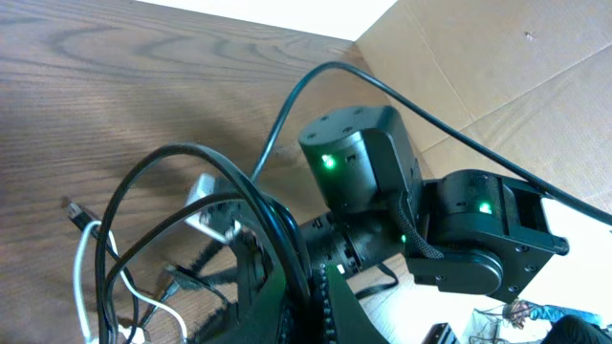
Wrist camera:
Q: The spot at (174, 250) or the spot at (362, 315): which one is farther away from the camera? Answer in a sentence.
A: The spot at (174, 250) is deeper.
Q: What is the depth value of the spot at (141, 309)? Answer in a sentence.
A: The camera is 12.3 in from the spot at (141, 309).
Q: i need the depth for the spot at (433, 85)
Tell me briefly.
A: Approximately 33.9 in.
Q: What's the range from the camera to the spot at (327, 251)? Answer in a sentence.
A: The depth is 9.3 in.
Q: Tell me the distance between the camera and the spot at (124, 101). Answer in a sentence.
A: That's 15.9 in.
